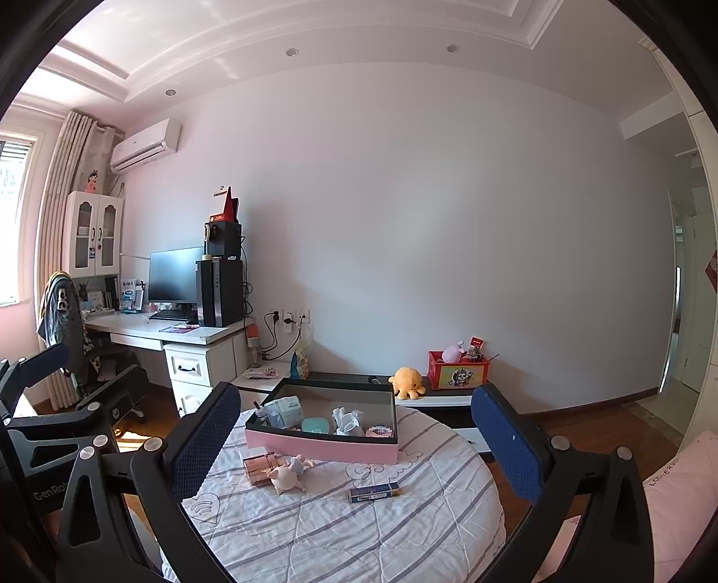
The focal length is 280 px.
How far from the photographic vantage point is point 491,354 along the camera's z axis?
5.224 ft

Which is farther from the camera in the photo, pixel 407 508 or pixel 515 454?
pixel 407 508

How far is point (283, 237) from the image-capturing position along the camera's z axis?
5.371 feet

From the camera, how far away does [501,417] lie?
0.082m

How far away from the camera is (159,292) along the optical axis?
5.231 ft

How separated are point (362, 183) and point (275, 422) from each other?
1.462 metres

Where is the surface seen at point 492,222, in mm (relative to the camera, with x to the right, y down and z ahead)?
(864, -529, 1505)

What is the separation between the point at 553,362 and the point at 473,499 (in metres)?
1.741

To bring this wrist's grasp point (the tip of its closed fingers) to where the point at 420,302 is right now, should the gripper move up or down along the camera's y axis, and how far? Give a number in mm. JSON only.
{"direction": "up", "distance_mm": 68}

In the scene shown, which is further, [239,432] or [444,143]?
[444,143]

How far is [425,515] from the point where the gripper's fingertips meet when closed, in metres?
0.329

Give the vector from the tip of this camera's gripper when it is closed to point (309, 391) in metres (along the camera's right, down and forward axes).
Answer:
(-0.114, 0.178, 0.547)

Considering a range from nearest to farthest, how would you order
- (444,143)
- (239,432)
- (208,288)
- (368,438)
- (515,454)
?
(515,454)
(368,438)
(239,432)
(208,288)
(444,143)

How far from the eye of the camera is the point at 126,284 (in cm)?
179.3

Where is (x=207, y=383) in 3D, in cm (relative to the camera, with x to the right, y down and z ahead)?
(-72.5, 38.0, 120.5)

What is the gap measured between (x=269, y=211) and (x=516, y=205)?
62.89 inches

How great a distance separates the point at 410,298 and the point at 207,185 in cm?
161.9

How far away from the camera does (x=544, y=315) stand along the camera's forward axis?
5.011ft

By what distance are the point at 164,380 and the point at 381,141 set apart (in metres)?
2.502

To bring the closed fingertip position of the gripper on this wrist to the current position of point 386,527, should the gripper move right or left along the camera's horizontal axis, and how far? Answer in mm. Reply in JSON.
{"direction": "right", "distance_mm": 43}

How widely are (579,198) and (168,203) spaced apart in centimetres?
311.4

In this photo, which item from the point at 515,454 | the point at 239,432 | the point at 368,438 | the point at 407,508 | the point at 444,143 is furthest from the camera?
the point at 444,143

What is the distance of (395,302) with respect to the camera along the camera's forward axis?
1616 millimetres

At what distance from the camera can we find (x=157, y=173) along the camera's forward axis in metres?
1.689

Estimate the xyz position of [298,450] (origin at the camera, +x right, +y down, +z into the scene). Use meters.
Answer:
(-0.100, 0.259, 0.448)

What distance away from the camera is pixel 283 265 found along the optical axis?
1.654m
